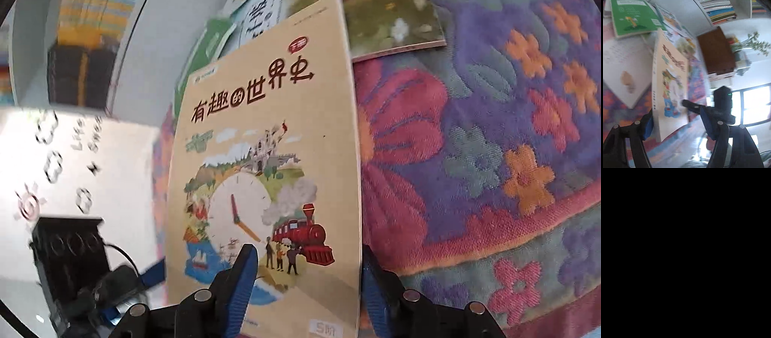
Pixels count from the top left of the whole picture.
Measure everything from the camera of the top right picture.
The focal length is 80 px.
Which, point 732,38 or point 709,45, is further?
point 732,38

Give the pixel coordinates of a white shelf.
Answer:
(751, 9)

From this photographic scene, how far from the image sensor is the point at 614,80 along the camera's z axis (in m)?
0.100

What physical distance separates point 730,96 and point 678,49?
237 mm

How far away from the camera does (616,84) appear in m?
0.104

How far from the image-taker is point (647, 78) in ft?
0.556

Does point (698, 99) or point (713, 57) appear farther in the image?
point (713, 57)

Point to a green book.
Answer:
[633,17]

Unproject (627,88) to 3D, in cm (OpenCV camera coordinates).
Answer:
(-11.5, 0.8, 12.3)

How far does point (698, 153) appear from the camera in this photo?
0.989 feet

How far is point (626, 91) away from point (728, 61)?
0.602 metres

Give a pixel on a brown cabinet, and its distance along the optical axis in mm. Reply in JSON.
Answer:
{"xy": [716, 51], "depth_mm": 557}

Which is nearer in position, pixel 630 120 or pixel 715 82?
pixel 630 120

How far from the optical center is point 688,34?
1.351 feet

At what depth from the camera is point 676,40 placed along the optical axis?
0.286m

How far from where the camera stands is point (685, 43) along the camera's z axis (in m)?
0.354

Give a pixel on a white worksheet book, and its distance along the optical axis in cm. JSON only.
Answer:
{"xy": [619, 54], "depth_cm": 11.2}

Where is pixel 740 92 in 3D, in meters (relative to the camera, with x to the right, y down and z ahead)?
(1.351, 0.205, 1.642)

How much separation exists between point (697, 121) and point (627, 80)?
315 millimetres

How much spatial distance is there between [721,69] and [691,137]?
48.6cm

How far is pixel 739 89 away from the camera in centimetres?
159.9
